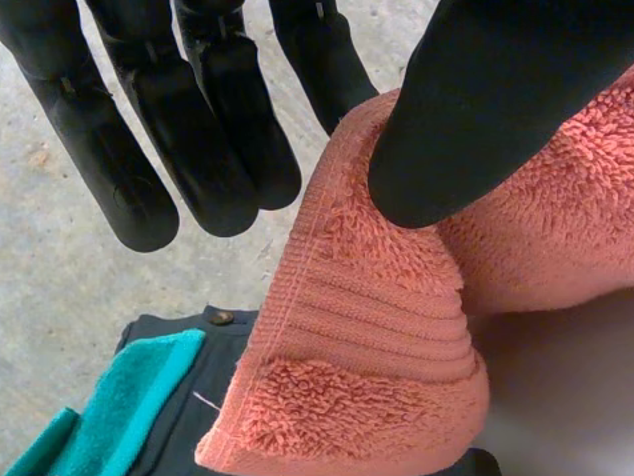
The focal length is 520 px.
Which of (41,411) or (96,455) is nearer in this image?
(96,455)

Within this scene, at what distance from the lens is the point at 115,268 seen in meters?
0.595

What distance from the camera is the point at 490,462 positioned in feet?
0.832

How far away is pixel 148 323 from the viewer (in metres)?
0.390

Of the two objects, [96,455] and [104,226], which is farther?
[104,226]

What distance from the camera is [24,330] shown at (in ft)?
1.878

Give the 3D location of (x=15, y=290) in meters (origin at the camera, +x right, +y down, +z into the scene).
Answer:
(-0.342, 0.059, 0.570)

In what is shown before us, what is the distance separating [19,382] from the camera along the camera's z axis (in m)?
0.571

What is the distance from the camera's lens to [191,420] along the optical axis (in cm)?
29.0

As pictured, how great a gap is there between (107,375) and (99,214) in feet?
1.028

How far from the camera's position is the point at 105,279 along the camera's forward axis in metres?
0.593

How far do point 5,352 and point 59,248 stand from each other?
13.1 cm

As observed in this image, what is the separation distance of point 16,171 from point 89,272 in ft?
0.462

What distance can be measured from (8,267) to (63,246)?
0.064 metres

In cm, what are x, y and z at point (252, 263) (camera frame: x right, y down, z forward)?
(-7.9, 3.1, 63.1)

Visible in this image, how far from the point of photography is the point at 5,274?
0.568 m

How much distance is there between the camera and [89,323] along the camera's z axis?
1.930 ft

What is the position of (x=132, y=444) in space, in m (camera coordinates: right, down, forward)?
(-0.101, 0.114, 0.280)

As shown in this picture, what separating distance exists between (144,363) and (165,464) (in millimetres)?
78

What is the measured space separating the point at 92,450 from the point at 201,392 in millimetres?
68

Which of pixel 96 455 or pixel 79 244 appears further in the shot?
pixel 79 244
